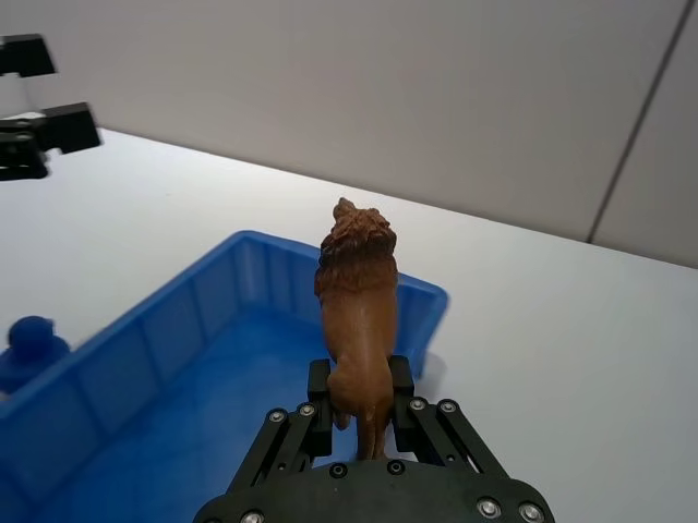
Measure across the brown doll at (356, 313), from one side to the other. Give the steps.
Real size ≈ 7.9 cm
Edges: (356, 207), (356, 416)
Size in the image = 416 − 207 = 209 px
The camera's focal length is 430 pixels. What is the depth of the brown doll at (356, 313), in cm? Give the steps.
Distance from the camera = focal length × real size ÷ size in the image = 430 × 7.9 ÷ 209 = 16.3 cm
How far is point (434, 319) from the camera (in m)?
0.28
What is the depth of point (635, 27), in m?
0.39
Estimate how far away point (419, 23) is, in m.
0.46
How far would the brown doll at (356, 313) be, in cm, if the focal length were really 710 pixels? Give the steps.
Distance from the camera = focal length × real size ÷ size in the image = 710 × 7.9 ÷ 209 = 26.8 cm
